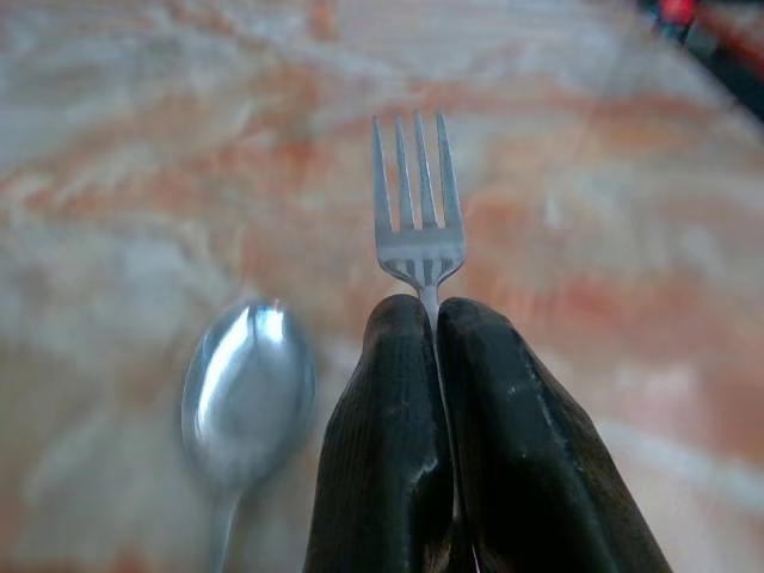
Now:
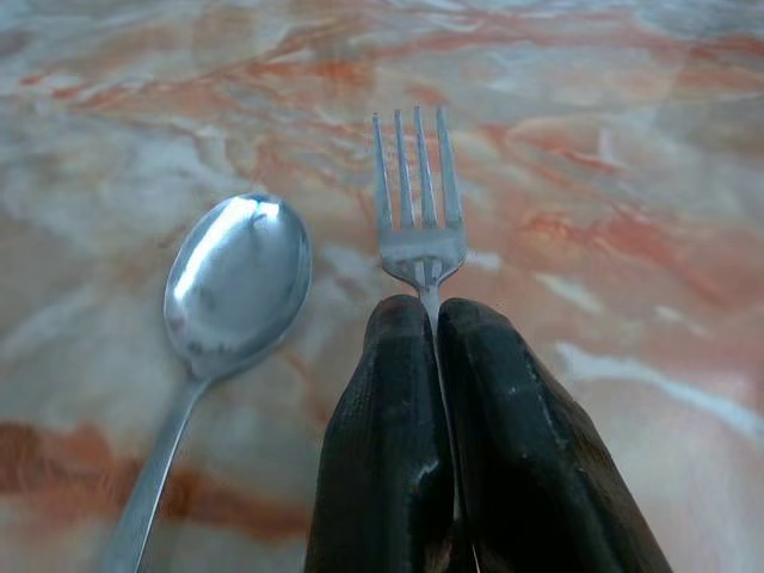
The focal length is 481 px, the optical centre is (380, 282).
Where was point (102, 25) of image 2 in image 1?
[61, 117]
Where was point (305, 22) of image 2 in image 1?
[262, 100]
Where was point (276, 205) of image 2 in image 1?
[276, 313]
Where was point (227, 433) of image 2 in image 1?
[262, 545]
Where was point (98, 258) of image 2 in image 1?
[105, 376]
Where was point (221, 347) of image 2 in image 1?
[245, 460]
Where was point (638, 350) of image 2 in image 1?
[606, 412]
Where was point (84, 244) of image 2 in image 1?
[88, 362]
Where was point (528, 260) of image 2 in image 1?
hidden
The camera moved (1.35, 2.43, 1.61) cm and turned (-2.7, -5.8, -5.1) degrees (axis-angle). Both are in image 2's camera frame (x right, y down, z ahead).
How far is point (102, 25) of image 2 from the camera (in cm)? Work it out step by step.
In image 1: (61, 117)
Lens distortion: small
Corrected for the turn = (61, 117) rotated by (2.7, 5.8, 5.1) degrees = (138, 77)
Parallax in y = 77 - 25 = 52 px
Pixels from centre = 77 - 282 = -205 px
Depth = (focal length * move down - pixels from centre * move ahead) / parallax = (481 * 2.43 - (-205) * 1.61) / 52 = (1168.83 - (-330.05)) / 52 = 1498.88 / 52 = 28.8 cm
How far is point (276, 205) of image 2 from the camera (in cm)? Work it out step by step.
In image 1: (276, 313)
Lens distortion: small
Corrected for the turn = (276, 313) rotated by (2.7, 5.8, 5.1) degrees = (325, 283)
Parallax in y = 283 - 205 = 78 px
Pixels from centre = 283 - 282 = 1 px
Depth = (focal length * move down - pixels from centre * move ahead) / parallax = (481 * 2.43 - 1 * 1.61) / 78 = (1168.83 - 1.61) / 78 = 1167.22 / 78 = 15.0 cm
